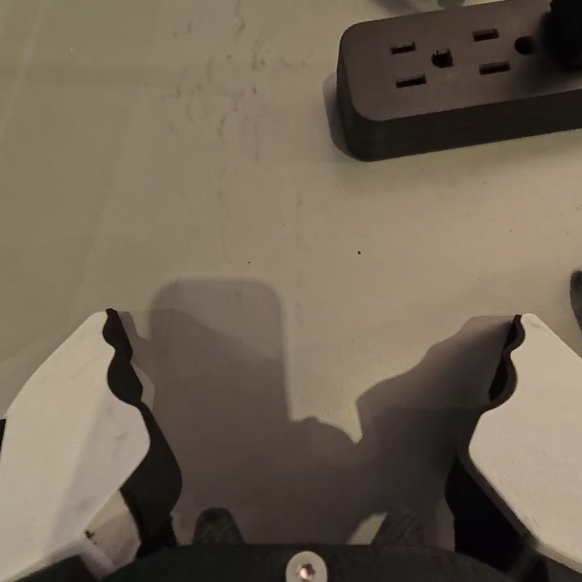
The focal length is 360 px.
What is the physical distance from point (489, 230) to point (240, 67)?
0.399 ft

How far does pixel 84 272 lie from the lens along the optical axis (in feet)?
0.48

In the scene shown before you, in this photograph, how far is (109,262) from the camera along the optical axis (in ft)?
0.48

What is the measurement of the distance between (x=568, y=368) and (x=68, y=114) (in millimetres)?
198

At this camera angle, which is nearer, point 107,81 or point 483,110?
point 483,110

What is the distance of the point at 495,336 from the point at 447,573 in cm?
10.2

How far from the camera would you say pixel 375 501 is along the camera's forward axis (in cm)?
11.8

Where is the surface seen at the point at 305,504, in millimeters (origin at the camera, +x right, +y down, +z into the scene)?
(5, 74, 120)

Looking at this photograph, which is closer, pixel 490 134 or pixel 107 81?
pixel 490 134

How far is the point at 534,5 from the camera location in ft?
0.42

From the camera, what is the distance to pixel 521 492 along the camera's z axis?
0.06 m

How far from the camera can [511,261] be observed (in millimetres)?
134

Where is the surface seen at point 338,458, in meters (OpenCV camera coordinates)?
(0.017, 0.060, 0.123)

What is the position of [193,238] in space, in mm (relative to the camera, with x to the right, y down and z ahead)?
(-37, -19, 146)

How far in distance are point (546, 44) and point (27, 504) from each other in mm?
190

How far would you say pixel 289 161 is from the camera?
150 mm

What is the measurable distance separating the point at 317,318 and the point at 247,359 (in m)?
0.03

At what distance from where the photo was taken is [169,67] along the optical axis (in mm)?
164

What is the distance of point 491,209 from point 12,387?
0.19 m

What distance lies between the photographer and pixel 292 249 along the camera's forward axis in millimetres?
142
